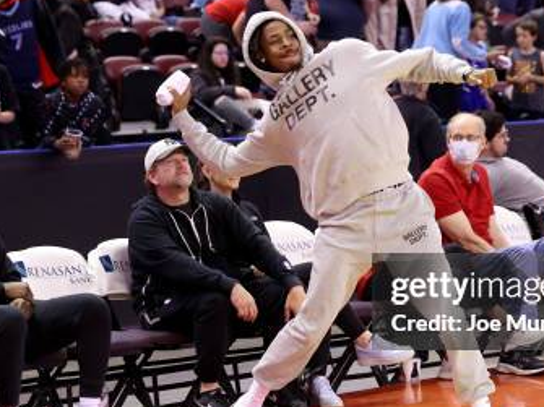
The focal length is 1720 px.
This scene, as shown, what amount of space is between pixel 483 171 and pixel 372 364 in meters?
1.43

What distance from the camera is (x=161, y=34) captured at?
519 inches

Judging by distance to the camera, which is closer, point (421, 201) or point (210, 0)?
point (421, 201)

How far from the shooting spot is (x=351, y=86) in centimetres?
681

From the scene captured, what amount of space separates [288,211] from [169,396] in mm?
1671

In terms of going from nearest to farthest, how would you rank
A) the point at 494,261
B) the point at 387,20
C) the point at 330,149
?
1. the point at 330,149
2. the point at 494,261
3. the point at 387,20

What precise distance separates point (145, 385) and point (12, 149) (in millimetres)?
1681

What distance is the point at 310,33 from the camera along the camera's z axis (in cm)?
1194

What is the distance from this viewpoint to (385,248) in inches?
270

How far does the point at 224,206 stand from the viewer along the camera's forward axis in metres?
8.20

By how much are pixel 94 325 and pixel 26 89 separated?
3.36m

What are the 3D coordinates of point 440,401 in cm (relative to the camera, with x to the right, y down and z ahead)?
(81, 95, 820)

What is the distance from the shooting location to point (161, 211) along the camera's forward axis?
805cm

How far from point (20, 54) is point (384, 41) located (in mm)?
3079

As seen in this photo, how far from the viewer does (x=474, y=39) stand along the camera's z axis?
13.2 metres

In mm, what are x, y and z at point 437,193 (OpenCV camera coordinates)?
(863, -51, 8932)

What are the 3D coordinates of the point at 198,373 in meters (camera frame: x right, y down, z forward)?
(-0.33, 0.78, 7.86)

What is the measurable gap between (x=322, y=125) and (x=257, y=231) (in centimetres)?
149

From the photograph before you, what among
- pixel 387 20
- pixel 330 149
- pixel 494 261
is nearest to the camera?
pixel 330 149

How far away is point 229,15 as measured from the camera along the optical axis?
12297 millimetres

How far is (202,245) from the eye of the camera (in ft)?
26.6

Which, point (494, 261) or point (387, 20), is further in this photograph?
point (387, 20)
